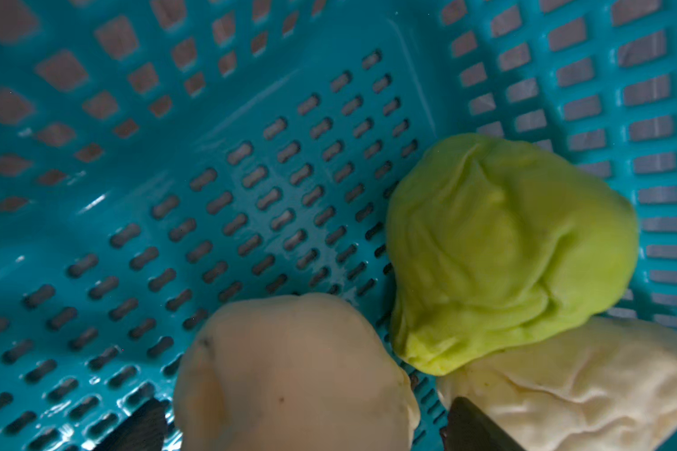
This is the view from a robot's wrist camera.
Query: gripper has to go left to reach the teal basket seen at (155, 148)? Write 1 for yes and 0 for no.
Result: 1
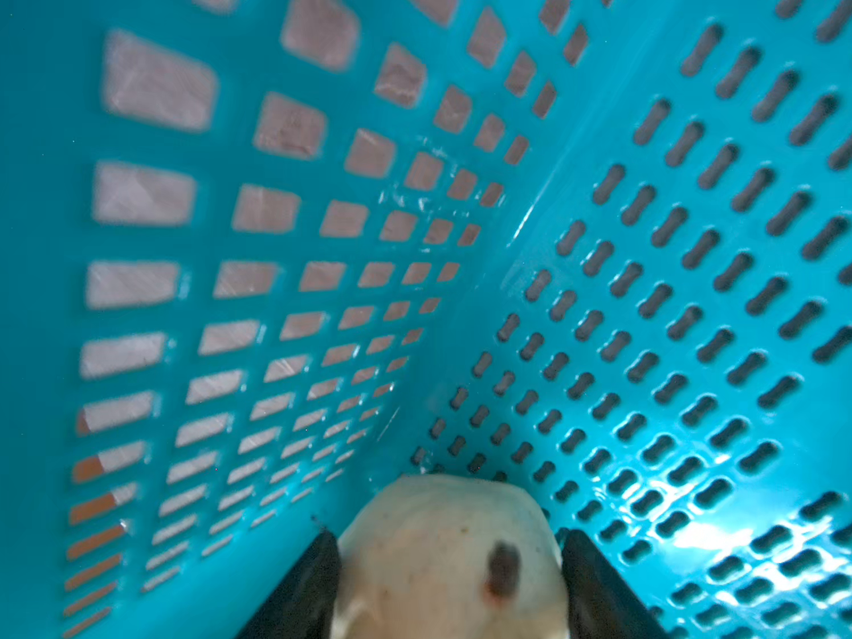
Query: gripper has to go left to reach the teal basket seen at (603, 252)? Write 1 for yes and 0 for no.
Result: 0
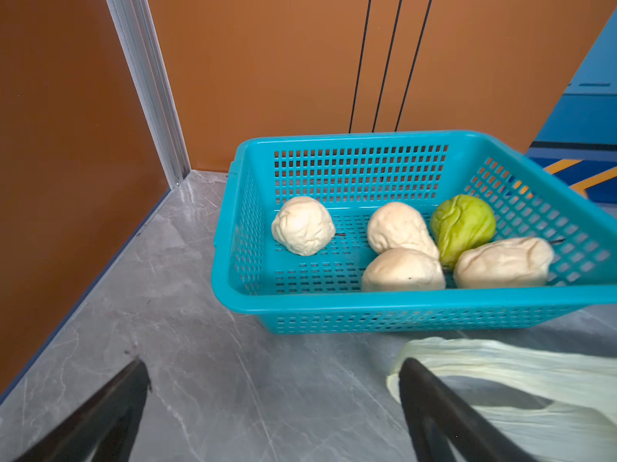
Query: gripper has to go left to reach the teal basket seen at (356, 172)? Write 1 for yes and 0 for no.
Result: 0
